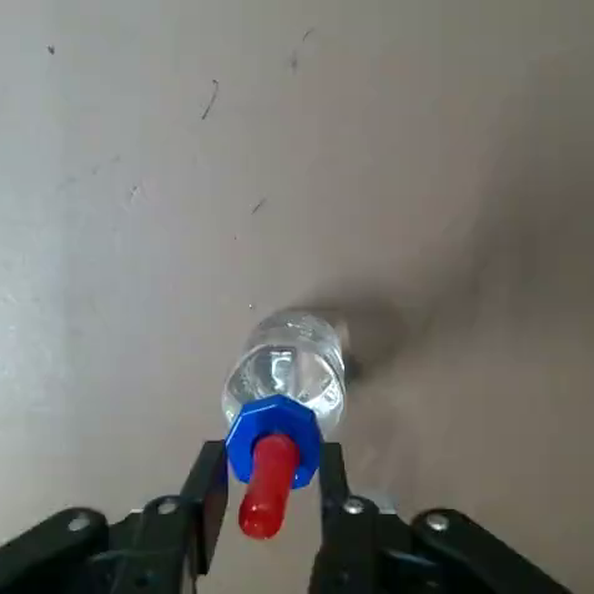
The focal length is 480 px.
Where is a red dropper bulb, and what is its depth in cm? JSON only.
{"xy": [276, 456], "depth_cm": 15.9}
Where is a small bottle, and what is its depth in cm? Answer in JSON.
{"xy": [292, 360], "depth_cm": 21.5}
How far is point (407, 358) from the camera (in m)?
0.275
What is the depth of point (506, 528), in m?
0.297
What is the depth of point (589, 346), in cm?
27.0
